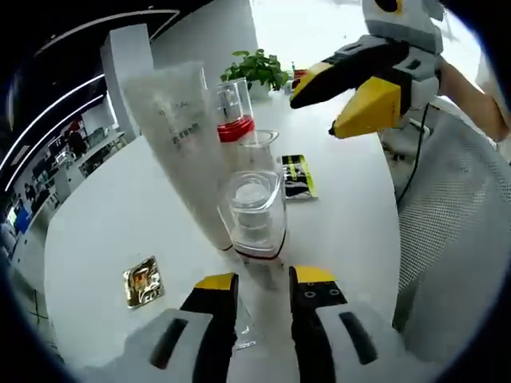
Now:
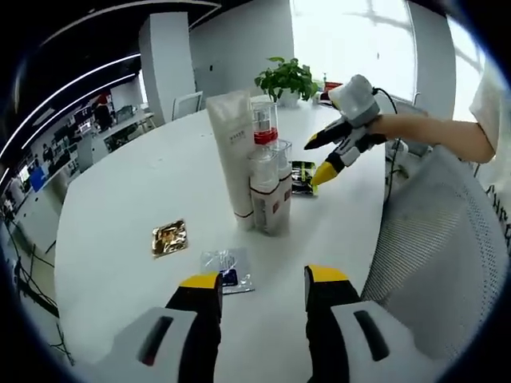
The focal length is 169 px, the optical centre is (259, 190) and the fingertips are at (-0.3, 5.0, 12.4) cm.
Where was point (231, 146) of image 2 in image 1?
[179, 150]
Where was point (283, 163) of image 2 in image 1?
[271, 165]
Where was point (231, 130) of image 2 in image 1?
[173, 123]
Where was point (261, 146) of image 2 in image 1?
[232, 144]
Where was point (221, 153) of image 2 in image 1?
[162, 162]
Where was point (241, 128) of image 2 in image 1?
[192, 121]
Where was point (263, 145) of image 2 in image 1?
[235, 142]
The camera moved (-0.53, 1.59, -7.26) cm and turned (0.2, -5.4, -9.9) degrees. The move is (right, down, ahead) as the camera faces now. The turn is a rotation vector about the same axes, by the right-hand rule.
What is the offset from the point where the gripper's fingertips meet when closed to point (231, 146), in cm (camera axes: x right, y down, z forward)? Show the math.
Match in image 1: (179, 150)
Lens distortion: too large to triangulate
Depth by eye ~ 16.4 cm
Right of the camera ~ -2.8 cm
Down from the camera ~ -4.5 cm
From the fingertips = (right, down, depth) - fingertips = (-2.8, -4.5, 16.4) - (-0.3, 5.0, 12.4) = (-2.5, -9.5, 4.0) cm
Between the fingers? no
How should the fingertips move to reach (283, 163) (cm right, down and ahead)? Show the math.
Match in image 1: (271, 165)
Lens distortion: small
Corrected for the turn = (271, 165) rotated by (-0.2, 5.4, 9.9) degrees = (291, 169)
Parallax in x = 291 - 283 = 8 px, too small to triangulate
Depth by eye ~ 19.5 cm
Right of the camera = (x - centre x) * depth / focal length = (283 - 259) * 19.5 / 169 = 2.8 cm
Down from the camera = (y - centre y) * depth / focal length = (163 - 190) * 19.5 / 169 = -3.1 cm
From the fingertips = (right, down, depth) - fingertips = (2.8, -3.1, 19.5) - (-0.3, 5.0, 12.4) = (3.1, -8.1, 7.1) cm
Between the fingers? no
